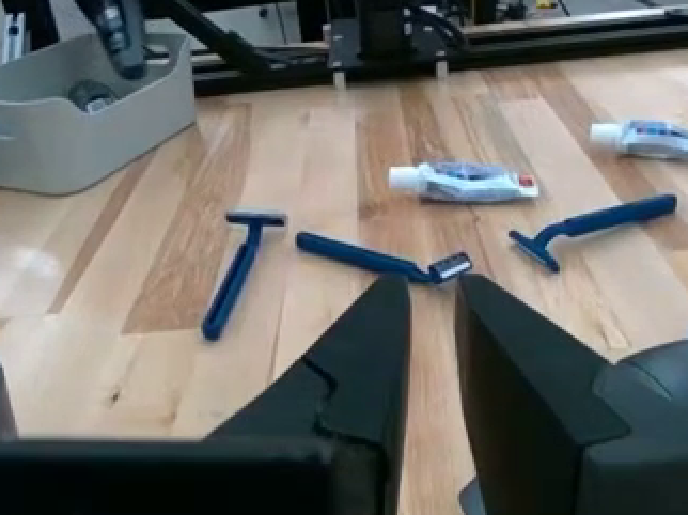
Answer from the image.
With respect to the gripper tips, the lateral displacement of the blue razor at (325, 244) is 3.7 cm left.
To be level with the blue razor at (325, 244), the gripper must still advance 29.8 cm.
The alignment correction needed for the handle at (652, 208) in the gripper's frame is 16.8 cm right and 11.2 cm down.
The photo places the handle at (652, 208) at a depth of 43.5 cm.
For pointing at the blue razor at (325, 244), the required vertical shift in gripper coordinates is down.
